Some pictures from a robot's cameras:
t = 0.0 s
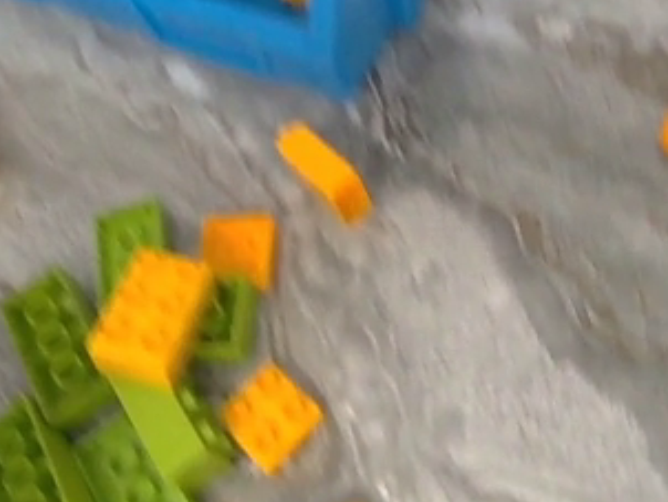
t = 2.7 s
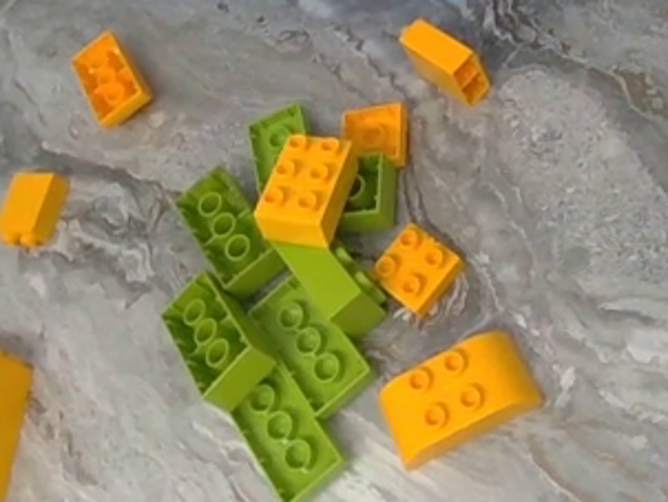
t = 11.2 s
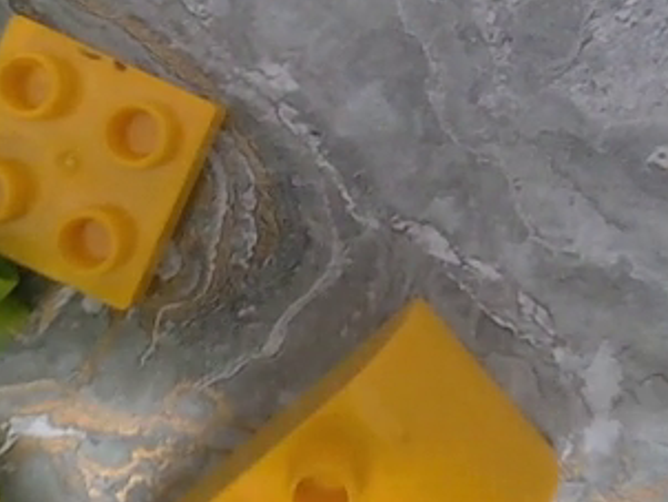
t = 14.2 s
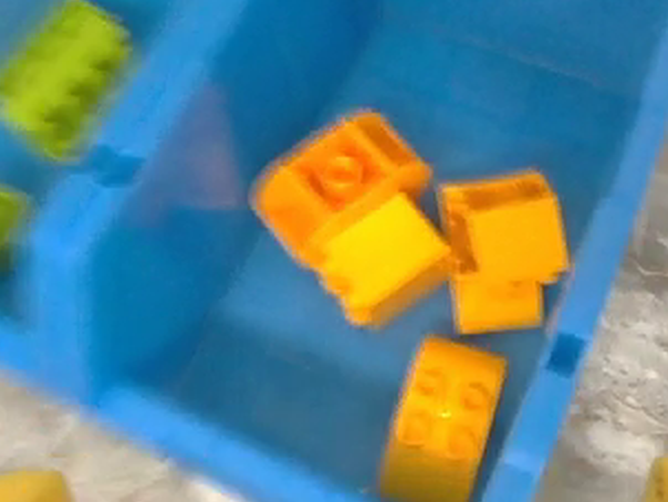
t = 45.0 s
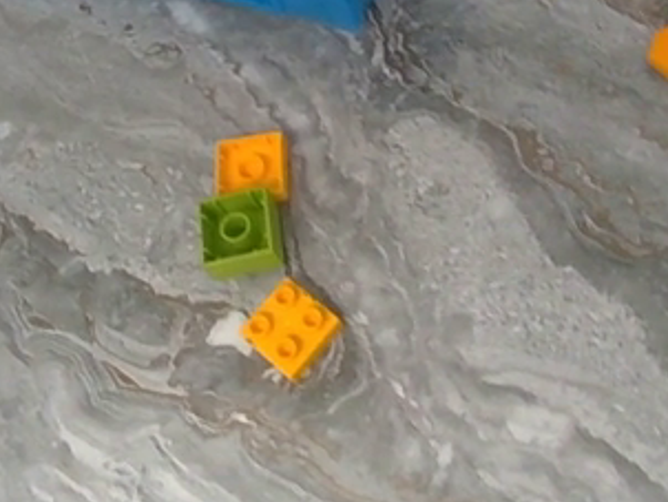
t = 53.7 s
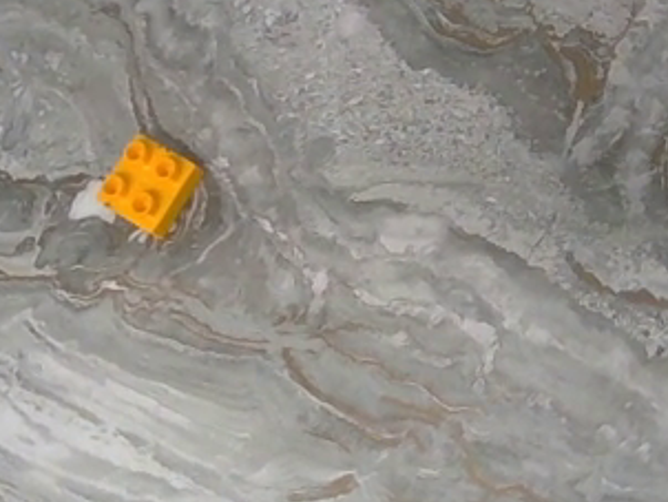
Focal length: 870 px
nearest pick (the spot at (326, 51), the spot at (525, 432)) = spot at (525, 432)
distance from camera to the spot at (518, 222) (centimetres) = 30.0
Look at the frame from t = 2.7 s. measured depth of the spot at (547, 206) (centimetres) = 38.3
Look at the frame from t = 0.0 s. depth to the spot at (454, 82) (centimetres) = 40.0
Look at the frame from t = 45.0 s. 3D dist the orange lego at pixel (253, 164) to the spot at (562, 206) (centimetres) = 13.9
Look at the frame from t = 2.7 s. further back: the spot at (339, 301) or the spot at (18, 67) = spot at (18, 67)
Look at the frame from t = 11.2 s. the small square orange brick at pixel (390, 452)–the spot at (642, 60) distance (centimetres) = 6.6
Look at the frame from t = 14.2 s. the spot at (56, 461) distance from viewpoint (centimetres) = 35.0
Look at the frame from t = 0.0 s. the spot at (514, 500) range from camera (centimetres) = 32.1
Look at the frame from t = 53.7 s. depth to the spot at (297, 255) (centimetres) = 32.1
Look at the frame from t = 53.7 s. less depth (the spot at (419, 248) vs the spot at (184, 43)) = spot at (419, 248)
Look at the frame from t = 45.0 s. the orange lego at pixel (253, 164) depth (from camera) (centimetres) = 39.5
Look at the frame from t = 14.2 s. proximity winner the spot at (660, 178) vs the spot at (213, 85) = spot at (213, 85)
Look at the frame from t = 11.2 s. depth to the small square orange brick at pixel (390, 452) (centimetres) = 11.3
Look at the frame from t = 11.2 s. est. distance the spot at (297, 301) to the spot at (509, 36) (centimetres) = 5.0
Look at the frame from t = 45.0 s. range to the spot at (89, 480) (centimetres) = 37.0
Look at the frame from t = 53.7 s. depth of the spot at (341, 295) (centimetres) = 31.2
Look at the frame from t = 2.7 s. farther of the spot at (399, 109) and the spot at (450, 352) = spot at (399, 109)
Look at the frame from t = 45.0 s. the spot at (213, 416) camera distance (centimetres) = 36.7
